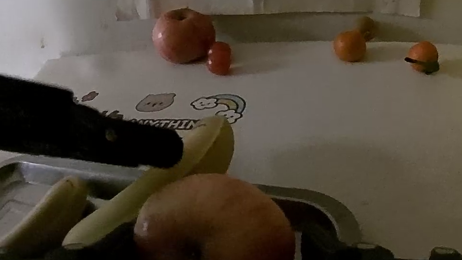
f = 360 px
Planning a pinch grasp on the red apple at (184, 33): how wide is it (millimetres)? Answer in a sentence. To fit around the red apple at (184, 33), the fingers should spread 70 mm.
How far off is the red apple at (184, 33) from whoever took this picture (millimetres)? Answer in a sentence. The depth of the red apple at (184, 33) is 375 mm.
